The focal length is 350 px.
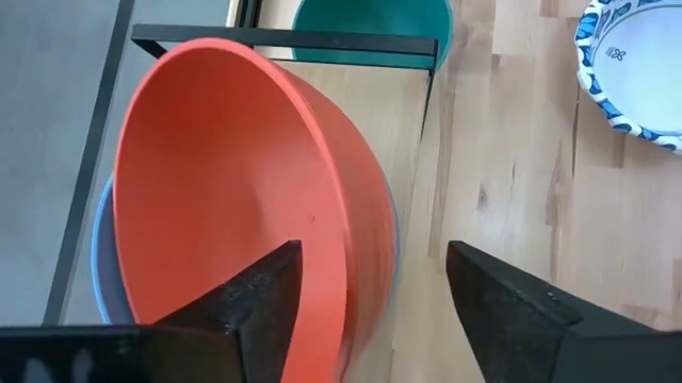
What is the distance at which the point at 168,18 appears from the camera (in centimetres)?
146.0

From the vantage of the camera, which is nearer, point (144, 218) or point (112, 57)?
point (144, 218)

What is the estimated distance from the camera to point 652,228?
0.33m

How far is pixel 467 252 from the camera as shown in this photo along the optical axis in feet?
0.31

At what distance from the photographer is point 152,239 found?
7.15 inches

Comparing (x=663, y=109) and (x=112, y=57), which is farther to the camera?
(x=112, y=57)

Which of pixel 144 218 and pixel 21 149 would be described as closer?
pixel 144 218

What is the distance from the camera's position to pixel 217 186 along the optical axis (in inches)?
7.51

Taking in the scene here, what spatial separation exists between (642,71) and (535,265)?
0.22 metres

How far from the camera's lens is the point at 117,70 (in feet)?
4.82

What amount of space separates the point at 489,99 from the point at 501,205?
0.11 m

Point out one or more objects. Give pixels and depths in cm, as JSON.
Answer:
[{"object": "red bowl", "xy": [236, 181], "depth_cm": 19.0}]

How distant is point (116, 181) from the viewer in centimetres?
16.9

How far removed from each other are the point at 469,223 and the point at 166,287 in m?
0.28

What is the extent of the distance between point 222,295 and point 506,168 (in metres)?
0.35

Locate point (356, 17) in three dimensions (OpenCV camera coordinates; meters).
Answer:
(0.013, -0.192, 0.370)

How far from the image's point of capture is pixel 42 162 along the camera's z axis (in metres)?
1.47

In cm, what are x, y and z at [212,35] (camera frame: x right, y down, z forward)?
(-8.5, -10.3, 22.1)
